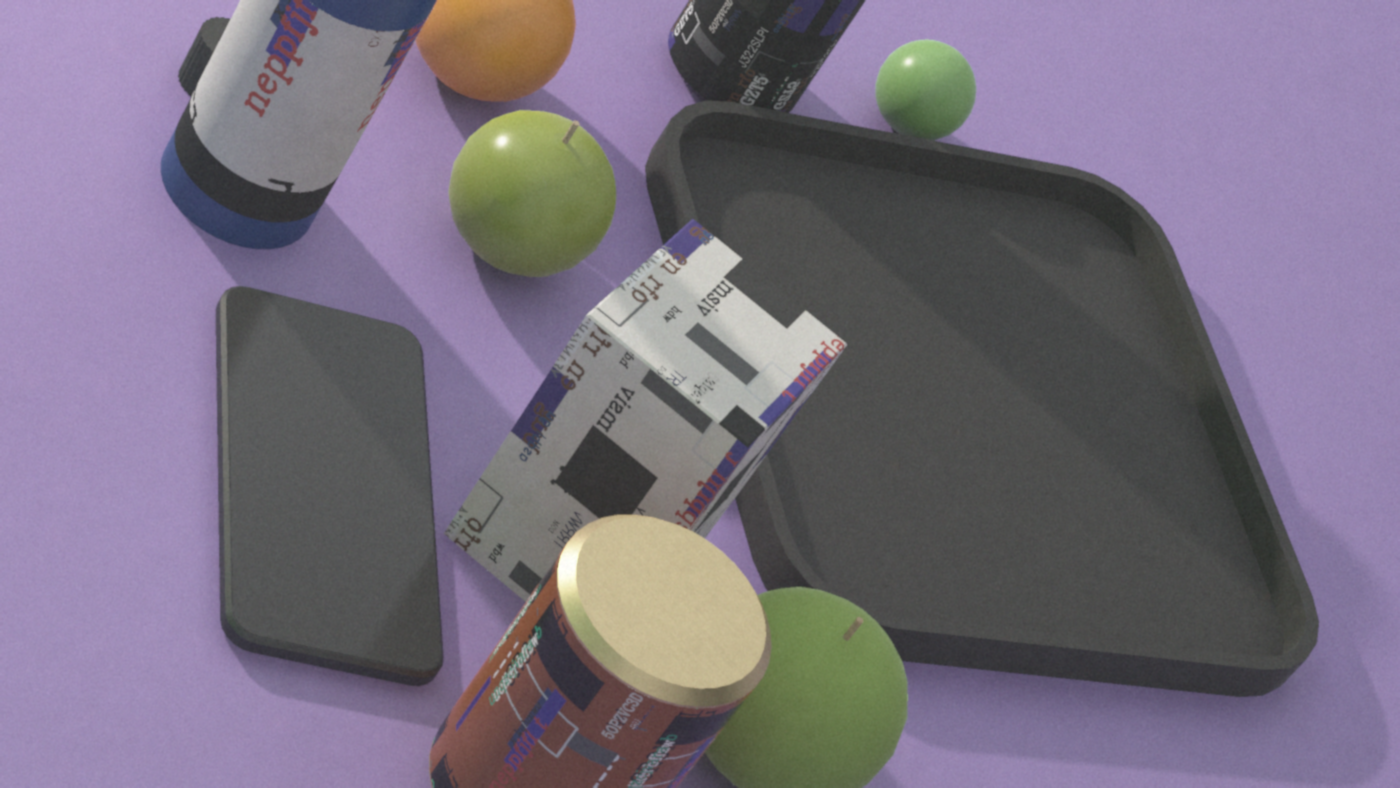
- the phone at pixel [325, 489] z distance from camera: 1.21 m
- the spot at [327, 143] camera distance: 1.25 m
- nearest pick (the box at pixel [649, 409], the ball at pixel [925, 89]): the box
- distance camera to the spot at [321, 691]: 1.16 m
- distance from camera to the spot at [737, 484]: 1.23 m
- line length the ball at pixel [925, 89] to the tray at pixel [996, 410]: 0.15 m
